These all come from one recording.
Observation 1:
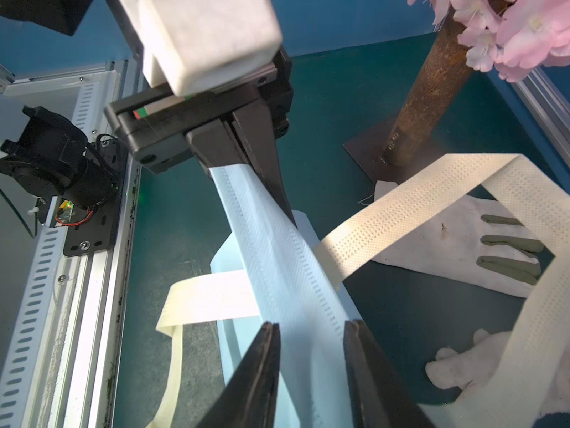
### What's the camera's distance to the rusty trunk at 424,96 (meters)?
0.276

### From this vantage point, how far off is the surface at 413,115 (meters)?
0.308

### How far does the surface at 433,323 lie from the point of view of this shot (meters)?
0.324

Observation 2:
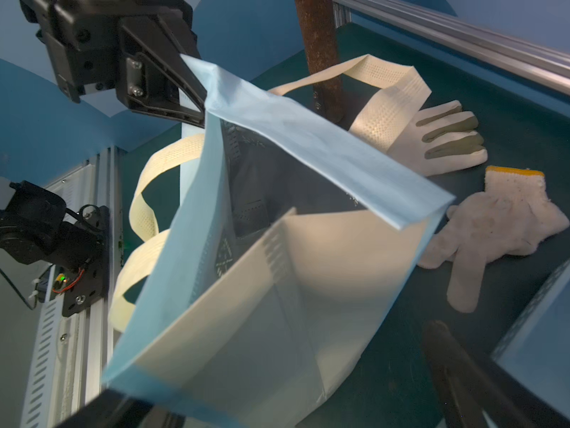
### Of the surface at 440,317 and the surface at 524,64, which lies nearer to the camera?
surface at 440,317

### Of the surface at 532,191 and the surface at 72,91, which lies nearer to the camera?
surface at 72,91

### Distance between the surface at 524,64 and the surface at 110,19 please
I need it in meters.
0.509

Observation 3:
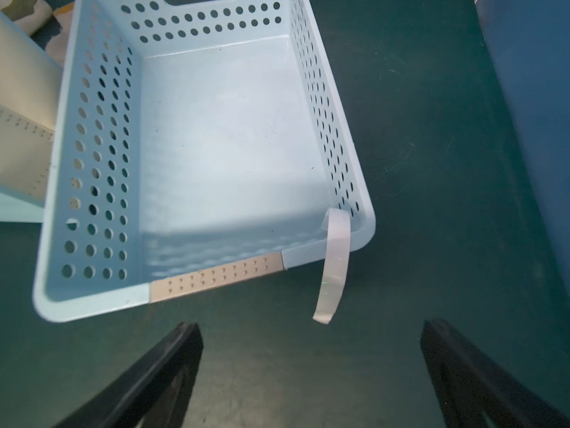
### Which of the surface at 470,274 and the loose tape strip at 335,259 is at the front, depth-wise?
loose tape strip at 335,259

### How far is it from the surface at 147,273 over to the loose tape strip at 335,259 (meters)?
0.186

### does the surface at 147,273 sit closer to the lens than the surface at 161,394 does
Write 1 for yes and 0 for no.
0

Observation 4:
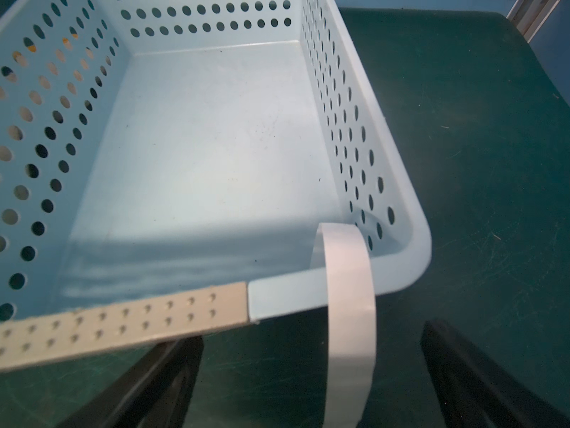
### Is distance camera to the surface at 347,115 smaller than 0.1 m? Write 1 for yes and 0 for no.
0

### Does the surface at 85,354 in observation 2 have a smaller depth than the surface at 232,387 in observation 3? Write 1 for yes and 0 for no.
0

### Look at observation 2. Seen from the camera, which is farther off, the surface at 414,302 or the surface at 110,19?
surface at 414,302

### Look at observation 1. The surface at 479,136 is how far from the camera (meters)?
0.420

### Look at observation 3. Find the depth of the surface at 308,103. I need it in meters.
0.279

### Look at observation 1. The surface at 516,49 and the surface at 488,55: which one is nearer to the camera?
surface at 516,49

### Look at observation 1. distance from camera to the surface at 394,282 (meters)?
0.349

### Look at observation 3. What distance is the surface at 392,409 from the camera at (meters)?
0.203

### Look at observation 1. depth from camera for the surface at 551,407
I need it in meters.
0.268

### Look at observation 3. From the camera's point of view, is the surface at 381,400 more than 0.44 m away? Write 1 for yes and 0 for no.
0

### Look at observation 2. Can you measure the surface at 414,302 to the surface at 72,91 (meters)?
0.369

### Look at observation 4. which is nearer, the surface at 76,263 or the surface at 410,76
surface at 76,263

